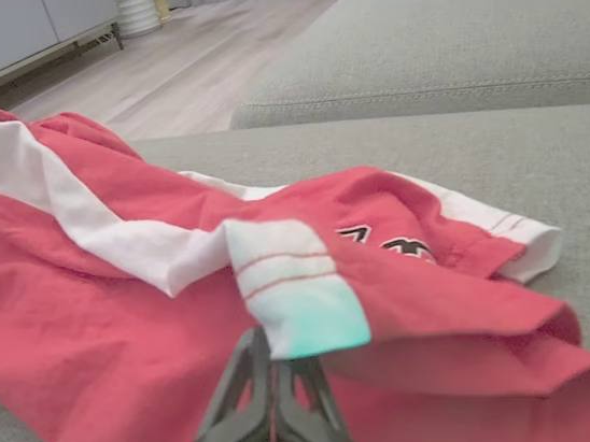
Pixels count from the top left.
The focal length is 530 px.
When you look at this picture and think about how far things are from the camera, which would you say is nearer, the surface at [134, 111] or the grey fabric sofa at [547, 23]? grey fabric sofa at [547, 23]
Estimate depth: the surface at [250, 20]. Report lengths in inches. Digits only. 118.0
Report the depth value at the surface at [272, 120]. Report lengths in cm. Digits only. 59.2
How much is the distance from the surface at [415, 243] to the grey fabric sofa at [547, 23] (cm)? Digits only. 45.5
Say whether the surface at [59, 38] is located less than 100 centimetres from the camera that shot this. Nope
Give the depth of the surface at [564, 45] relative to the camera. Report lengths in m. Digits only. 0.505
